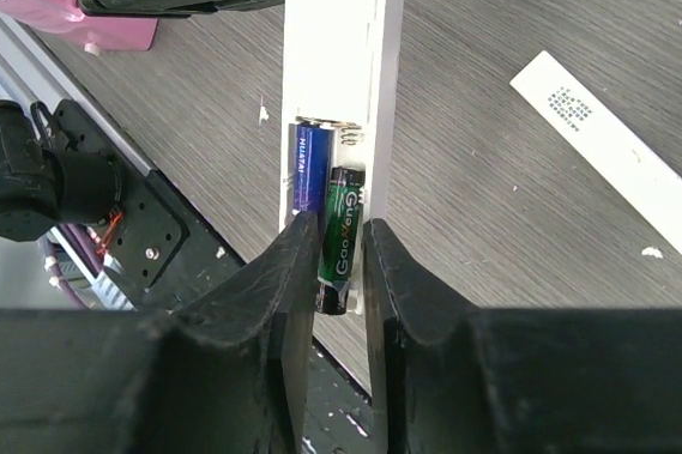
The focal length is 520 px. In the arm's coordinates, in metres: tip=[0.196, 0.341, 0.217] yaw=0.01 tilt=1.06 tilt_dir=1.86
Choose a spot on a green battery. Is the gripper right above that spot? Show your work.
Green battery: at (344, 195)
Going straight down, the gripper lands at: (338, 226)
Offset right in the picture ≈ 0.002 m
Offset up in the picture ≈ 0.008 m
Picture right, in the arm's axes = (cos(yaw), sin(yaw)) = (cos(0.01), sin(0.01)) = (1.000, 0.010)
Picture up, in the arm's axes = (-sin(yaw), cos(yaw)) = (-0.010, 1.000)
Move = offset right * picture right + offset up * picture up = 0.002 * (1.000, 0.010) + 0.008 * (-0.010, 1.000) = (0.002, 0.008) m
New position = tip + move = (0.196, 0.341) + (0.002, 0.008) = (0.198, 0.349) m
Length of the move = sqrt(0.002^2 + 0.008^2) = 0.008 m
Lined up (within 0.02 m)? 0.008 < 0.02, so yes
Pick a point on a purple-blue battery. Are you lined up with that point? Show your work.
Purple-blue battery: at (312, 168)
Going straight down, the gripper lands at: (338, 226)
Offset right in the picture ≈ -0.007 m
Offset up in the picture ≈ 0.016 m
Picture right, in the arm's axes = (cos(yaw), sin(yaw)) = (cos(0.01), sin(0.01)) = (1.000, 0.010)
Picture up, in the arm's axes = (-sin(yaw), cos(yaw)) = (-0.010, 1.000)
Move = offset right * picture right + offset up * picture up = -0.007 * (1.000, 0.010) + 0.016 * (-0.010, 1.000) = (-0.007, 0.016) m
New position = tip + move = (0.196, 0.341) + (-0.007, 0.016) = (0.189, 0.357) m
Length of the move = sqrt((-0.007)^2 + 0.016^2) = 0.017 m
Lined up (within 0.02 m)? 0.017 < 0.02, so yes
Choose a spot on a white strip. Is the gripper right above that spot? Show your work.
White strip: at (629, 161)
Going straight down, the gripper lands at: (338, 226)
Offset right in the picture ≈ 0.085 m
Offset up in the picture ≈ 0.038 m
Picture right, in the arm's axes = (cos(yaw), sin(yaw)) = (cos(0.01), sin(0.01)) = (1.000, 0.010)
Picture up, in the arm's axes = (-sin(yaw), cos(yaw)) = (-0.010, 1.000)
Move = offset right * picture right + offset up * picture up = 0.085 * (1.000, 0.010) + 0.038 * (-0.010, 1.000) = (0.085, 0.039) m
New position = tip + move = (0.196, 0.341) + (0.085, 0.039) = (0.281, 0.380) m
Length of the move = sqrt(0.085^2 + 0.039^2) = 0.094 m
Lined up (within 0.02 m)? 0.094 >= 0.02, so no
